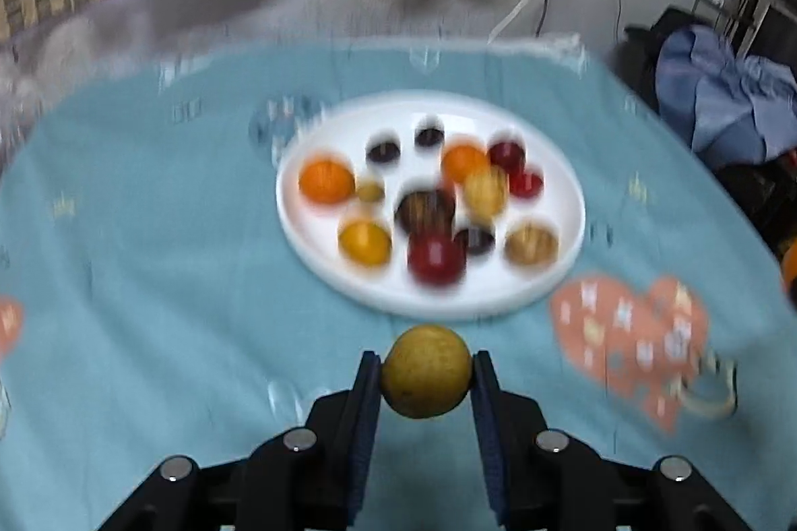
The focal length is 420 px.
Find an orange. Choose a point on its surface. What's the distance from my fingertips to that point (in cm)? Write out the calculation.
Where the fingertips would meet: pixel (422, 364), depth: about 13.1 cm
Orange: pixel (328, 182), depth: about 31.2 cm
Forward = object depth - fingertip depth = 31.2 - 13.1 = 18.1 cm
Right of the fingertips: about -7.3 cm
Down from the fingertips: about -9.2 cm
Distance = sqrt(forward^2 + right^2 + down^2) = sqrt(18.1^2 + (-7.3)^2 + (-9.2)^2) = 21.6 cm
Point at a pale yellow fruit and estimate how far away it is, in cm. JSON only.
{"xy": [429, 362], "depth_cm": 10.8}
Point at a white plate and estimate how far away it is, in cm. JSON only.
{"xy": [407, 113], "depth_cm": 40.4}
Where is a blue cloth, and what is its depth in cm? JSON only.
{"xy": [732, 110], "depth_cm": 75.6}
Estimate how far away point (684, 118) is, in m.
0.844
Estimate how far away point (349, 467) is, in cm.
7.3
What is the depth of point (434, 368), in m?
0.108
